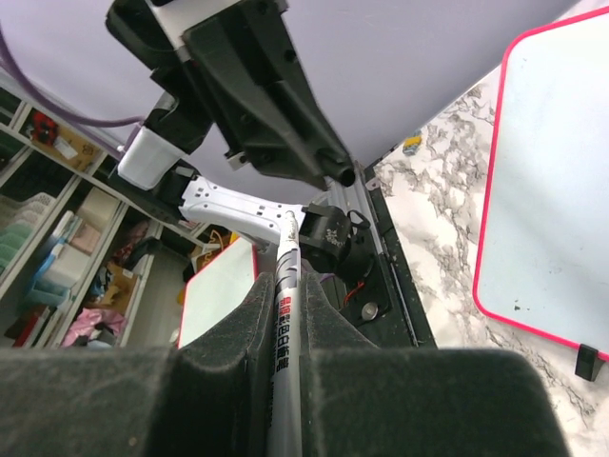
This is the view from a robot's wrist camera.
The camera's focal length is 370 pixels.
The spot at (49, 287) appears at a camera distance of 6.6 ft.
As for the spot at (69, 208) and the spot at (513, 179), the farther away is the spot at (69, 208).
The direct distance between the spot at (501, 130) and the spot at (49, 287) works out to 7.6 ft.
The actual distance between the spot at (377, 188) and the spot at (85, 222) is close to 7.1 ft.
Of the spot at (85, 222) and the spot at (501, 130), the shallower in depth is the spot at (501, 130).
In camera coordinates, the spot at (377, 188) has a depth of 2.4 ft.
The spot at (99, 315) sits 6.5 ft from the camera.
